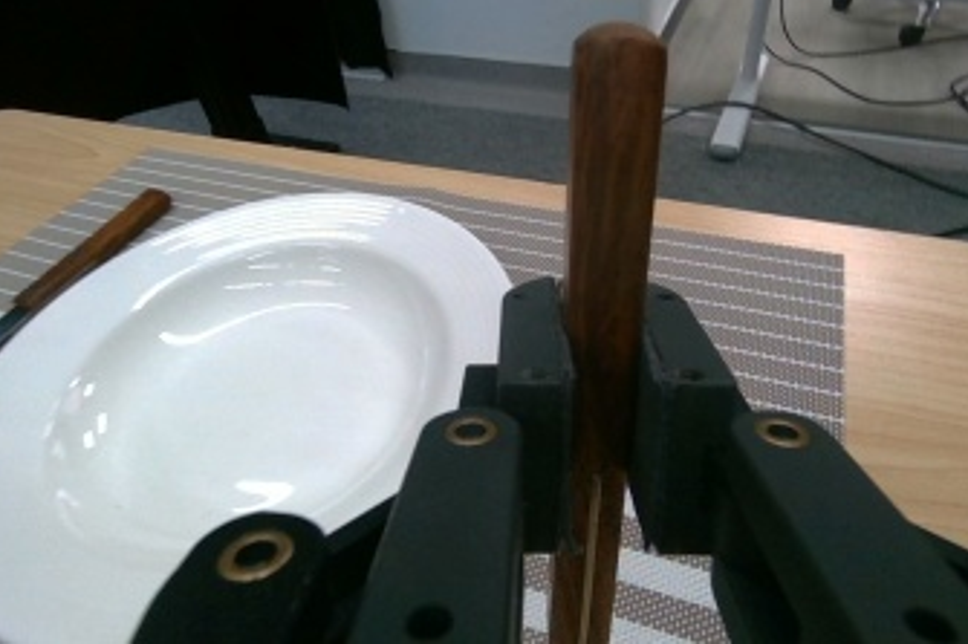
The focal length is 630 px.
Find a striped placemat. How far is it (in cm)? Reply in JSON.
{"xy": [761, 290], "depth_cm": 29.3}
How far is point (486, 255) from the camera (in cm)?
27.2
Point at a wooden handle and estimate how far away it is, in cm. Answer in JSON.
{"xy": [137, 218], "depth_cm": 36.1}
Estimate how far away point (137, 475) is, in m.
0.238
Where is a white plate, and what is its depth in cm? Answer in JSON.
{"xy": [221, 385], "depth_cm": 26.9}
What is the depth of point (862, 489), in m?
0.061
